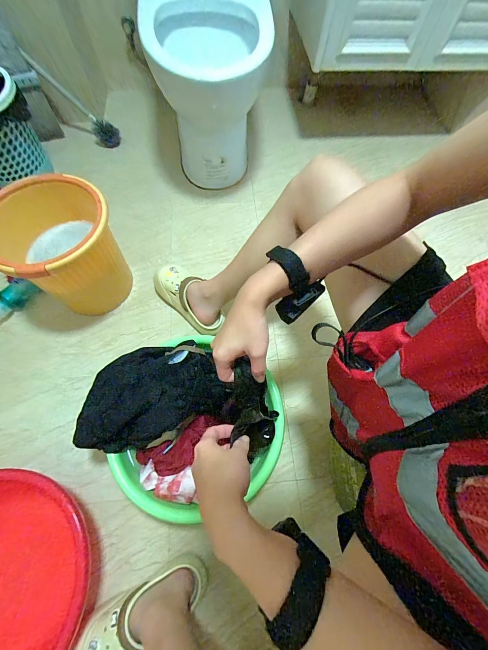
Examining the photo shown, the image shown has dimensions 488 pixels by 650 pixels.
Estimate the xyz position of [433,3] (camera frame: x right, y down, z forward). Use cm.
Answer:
(49.5, -84.2, 72.9)

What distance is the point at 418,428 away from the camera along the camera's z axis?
0.868ft

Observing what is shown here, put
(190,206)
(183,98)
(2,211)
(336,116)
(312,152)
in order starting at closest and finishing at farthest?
(2,211) < (183,98) < (190,206) < (312,152) < (336,116)

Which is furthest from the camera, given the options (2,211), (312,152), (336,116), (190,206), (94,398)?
(336,116)

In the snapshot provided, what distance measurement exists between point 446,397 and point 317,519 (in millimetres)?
533

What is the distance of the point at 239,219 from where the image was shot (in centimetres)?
96.1

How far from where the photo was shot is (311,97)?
1135 millimetres

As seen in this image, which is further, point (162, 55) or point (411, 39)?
point (162, 55)

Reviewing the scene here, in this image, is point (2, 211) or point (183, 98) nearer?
point (2, 211)

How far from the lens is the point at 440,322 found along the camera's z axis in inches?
9.39

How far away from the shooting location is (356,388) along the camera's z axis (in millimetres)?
367

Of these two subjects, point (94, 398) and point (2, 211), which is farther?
point (2, 211)

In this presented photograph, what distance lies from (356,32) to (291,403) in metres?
1.031

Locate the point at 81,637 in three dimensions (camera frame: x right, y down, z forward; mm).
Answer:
(-287, 553, 493)

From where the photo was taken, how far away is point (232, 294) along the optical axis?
716 millimetres

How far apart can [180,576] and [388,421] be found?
49.9cm

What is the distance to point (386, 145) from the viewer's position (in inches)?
42.48

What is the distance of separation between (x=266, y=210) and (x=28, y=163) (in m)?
0.783

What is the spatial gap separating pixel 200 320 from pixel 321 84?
3.581 ft

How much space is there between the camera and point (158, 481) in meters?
0.541

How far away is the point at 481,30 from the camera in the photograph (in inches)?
31.37

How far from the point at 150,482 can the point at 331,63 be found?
49.74 inches

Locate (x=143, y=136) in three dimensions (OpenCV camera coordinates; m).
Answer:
(-0.412, -0.774, 1.146)
